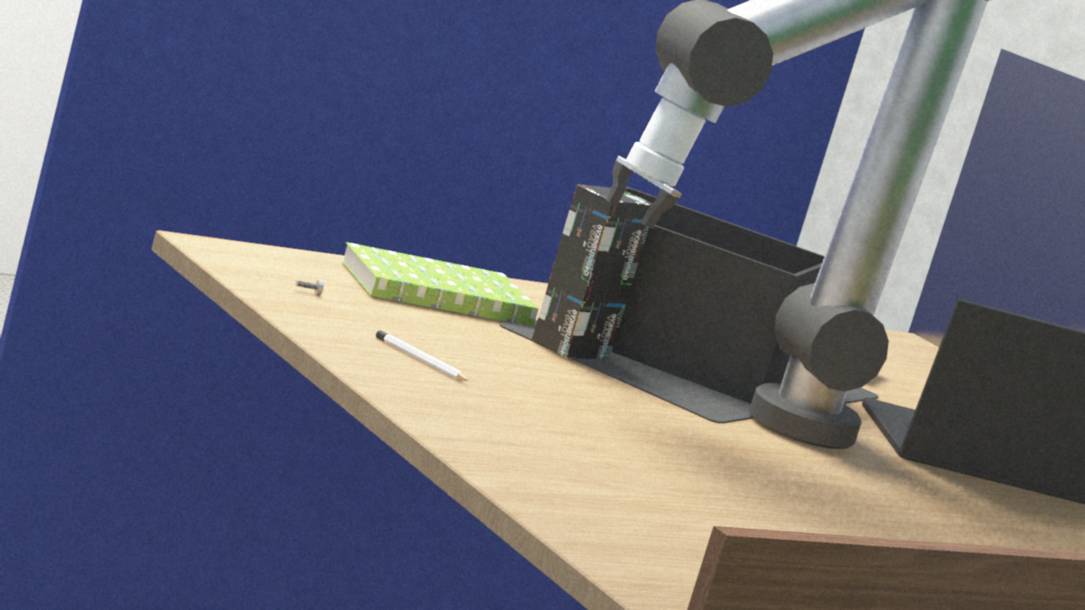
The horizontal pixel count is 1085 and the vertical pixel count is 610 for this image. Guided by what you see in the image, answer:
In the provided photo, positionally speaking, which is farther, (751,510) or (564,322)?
(564,322)

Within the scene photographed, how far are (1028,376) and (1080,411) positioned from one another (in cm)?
8.2

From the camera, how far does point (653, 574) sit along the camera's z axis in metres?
2.323

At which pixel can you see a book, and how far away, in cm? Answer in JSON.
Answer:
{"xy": [439, 285], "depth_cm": 309.2}

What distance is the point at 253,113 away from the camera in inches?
136.87

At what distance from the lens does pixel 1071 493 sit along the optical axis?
3049 millimetres

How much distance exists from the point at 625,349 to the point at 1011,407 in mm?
479

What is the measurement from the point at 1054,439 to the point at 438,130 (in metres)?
1.077

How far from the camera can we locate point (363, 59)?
3.537m

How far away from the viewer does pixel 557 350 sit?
3029 millimetres

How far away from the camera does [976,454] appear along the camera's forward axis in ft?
9.915

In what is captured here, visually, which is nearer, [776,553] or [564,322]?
[776,553]

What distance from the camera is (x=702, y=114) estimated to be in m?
2.806

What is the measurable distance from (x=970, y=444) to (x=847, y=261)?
0.941 ft

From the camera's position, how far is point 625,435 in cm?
276.9

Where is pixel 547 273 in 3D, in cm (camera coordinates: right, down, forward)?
(0.7, -4.9, 383.1)

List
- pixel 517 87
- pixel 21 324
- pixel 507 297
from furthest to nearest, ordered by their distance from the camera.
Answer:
1. pixel 517 87
2. pixel 21 324
3. pixel 507 297

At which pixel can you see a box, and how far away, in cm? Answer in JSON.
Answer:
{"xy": [592, 274], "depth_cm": 299.7}

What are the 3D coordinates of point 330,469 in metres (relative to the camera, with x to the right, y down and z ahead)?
(-0.320, 0.248, 3.747)
